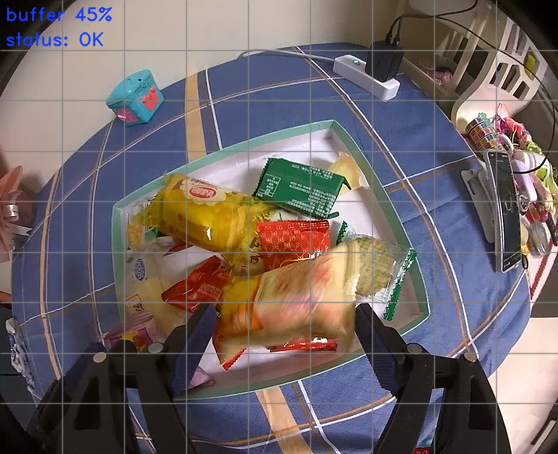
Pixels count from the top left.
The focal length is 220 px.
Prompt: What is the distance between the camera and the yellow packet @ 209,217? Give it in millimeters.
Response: 148

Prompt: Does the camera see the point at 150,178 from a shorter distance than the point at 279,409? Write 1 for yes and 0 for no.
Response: 0

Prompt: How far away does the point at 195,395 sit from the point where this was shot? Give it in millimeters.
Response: 151

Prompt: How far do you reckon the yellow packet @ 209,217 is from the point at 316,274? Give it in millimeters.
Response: 89

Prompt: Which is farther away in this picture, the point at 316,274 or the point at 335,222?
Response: point at 335,222

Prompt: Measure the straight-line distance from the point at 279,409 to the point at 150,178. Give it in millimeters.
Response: 317

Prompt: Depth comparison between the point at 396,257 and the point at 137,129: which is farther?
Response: point at 137,129

